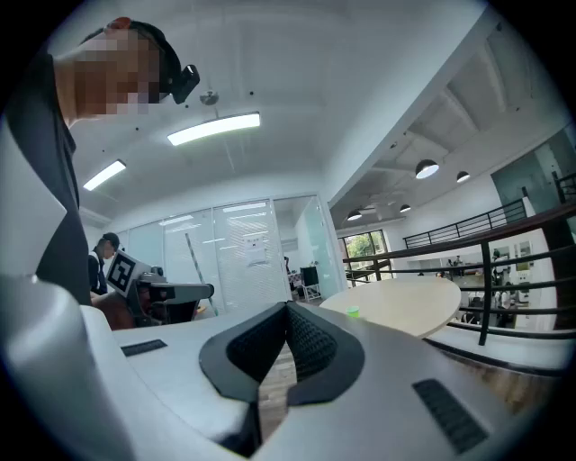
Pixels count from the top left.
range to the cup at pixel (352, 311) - 63 cm
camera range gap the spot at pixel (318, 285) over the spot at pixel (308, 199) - 72 cm
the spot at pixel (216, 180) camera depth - 242 cm
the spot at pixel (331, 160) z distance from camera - 215 cm
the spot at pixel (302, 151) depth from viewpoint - 271 cm
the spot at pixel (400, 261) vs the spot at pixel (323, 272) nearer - The spot at pixel (323, 272)
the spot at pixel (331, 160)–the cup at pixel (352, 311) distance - 229 cm
